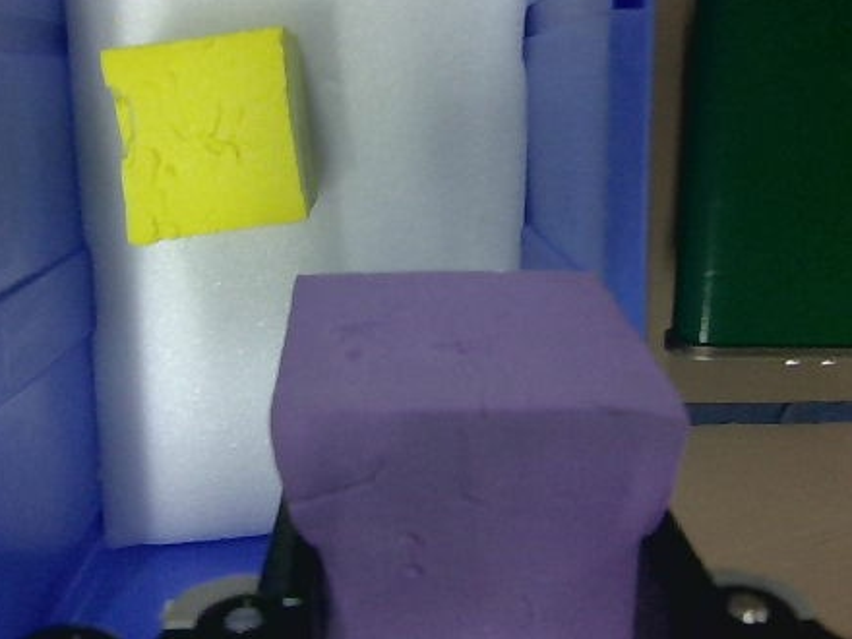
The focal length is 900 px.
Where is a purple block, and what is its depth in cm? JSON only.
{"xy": [473, 477], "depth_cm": 12.8}
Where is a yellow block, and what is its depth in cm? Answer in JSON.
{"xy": [212, 132], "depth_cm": 28.8}
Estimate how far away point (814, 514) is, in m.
0.410
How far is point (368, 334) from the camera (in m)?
0.145
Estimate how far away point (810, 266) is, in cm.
32.3
